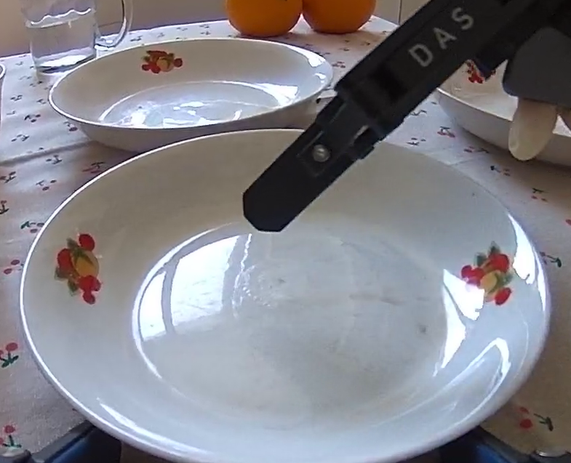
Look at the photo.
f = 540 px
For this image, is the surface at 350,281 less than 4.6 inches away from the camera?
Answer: No.
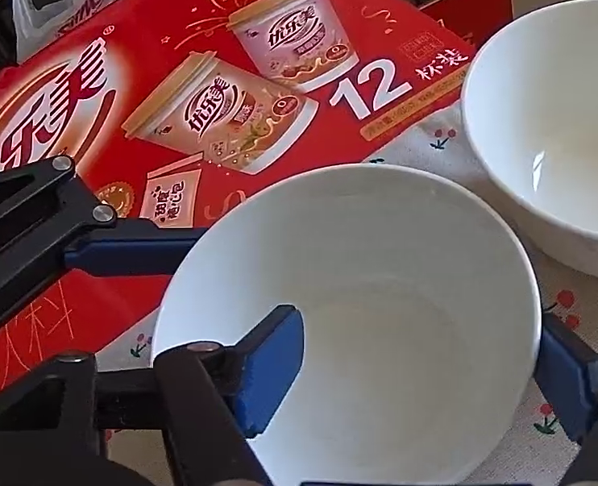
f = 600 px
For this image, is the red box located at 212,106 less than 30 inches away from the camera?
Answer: Yes.
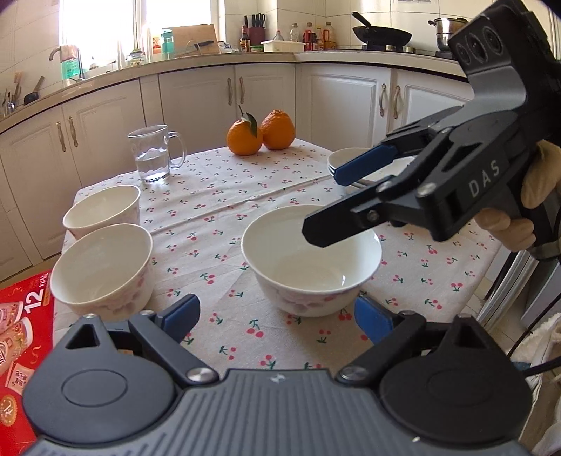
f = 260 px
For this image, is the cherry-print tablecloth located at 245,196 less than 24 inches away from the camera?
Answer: Yes.
